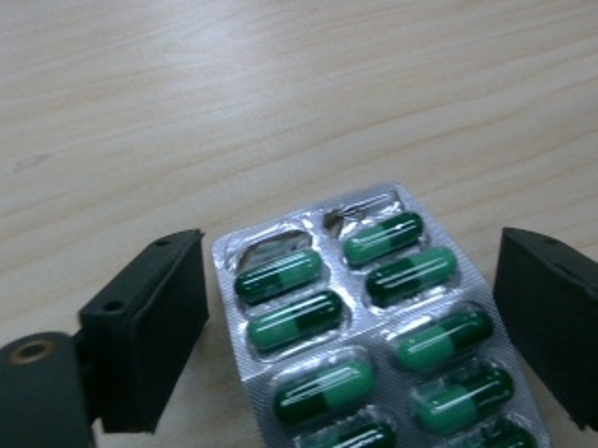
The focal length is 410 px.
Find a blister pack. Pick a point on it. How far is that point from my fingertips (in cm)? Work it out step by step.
Where the fingertips would meet: at (352, 251), depth: about 11.4 cm
Blister pack: at (376, 359), depth: about 8.8 cm
Forward = object depth - fingertip depth = 8.8 - 11.4 = -2.6 cm
Right of the fingertips: about 0.3 cm
Down from the fingertips: about 2.2 cm
Total distance = sqrt(forward^2 + right^2 + down^2) = sqrt((-2.6)^2 + 0.3^2 + 2.2^2) = 3.4 cm
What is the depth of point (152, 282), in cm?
7.0
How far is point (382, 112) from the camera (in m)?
0.138
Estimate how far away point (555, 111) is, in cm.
13.7
